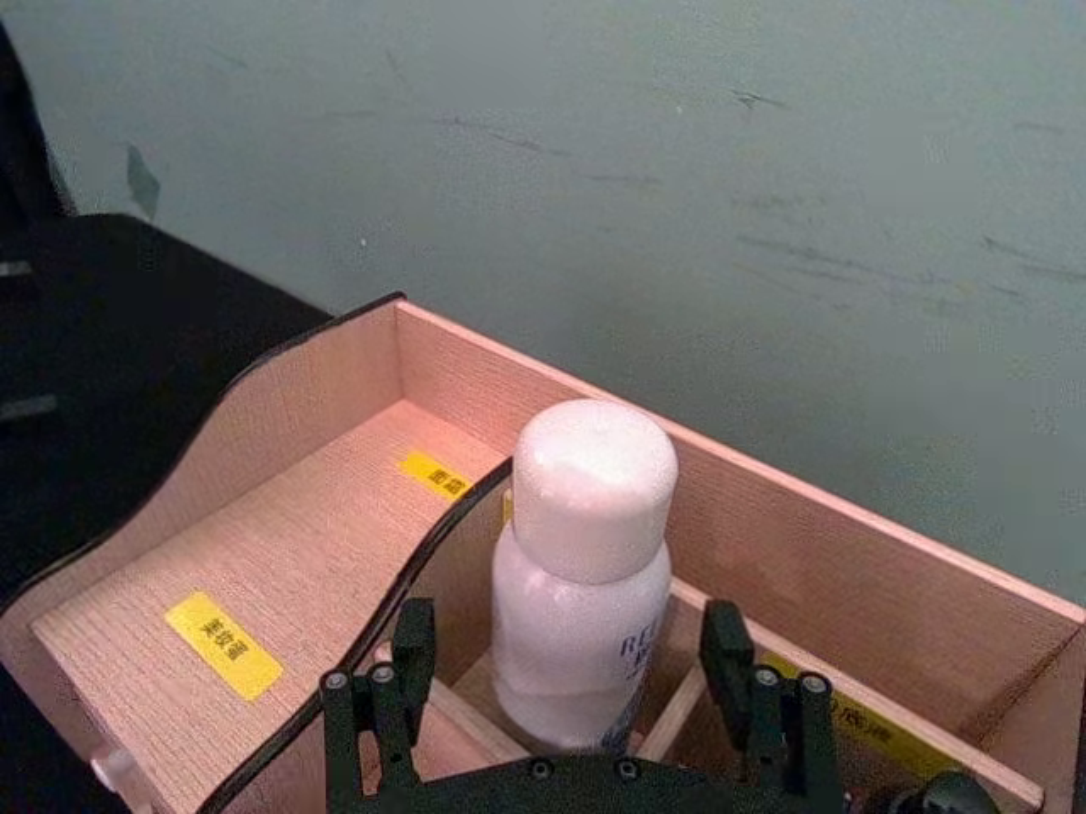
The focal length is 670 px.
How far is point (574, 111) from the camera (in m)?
0.339
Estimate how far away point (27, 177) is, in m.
0.765
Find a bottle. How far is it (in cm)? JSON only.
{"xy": [582, 563], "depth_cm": 14.1}
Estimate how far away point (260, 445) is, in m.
0.272
